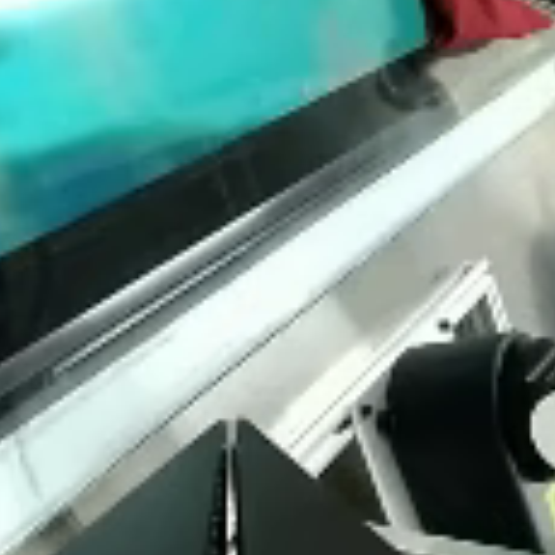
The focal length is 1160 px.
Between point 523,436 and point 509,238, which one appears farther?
point 509,238

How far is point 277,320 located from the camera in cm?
65.1

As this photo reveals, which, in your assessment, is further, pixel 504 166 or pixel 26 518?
pixel 504 166

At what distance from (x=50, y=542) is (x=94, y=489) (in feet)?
0.106

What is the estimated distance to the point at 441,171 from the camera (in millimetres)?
850

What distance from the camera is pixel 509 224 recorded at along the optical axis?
92.9cm

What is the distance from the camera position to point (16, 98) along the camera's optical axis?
1.714 ft

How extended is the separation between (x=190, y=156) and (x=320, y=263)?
114mm

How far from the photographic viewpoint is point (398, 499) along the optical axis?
650mm

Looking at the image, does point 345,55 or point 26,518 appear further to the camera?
point 345,55

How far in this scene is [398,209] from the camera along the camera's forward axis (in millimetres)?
785

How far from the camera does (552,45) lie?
1078 millimetres

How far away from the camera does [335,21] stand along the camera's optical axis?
2.518 feet

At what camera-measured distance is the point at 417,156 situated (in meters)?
0.823

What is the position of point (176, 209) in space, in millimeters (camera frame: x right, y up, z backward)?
(-53, 36, -608)

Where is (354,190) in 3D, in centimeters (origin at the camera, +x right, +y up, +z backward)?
(5.0, 5.6, -75.2)

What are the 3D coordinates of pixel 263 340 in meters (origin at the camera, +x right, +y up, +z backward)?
(-0.008, -0.034, -0.633)

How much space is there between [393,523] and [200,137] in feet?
0.793

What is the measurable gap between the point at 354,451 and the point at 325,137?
213mm

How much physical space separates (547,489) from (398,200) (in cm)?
22.8

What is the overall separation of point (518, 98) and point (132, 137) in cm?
50.2
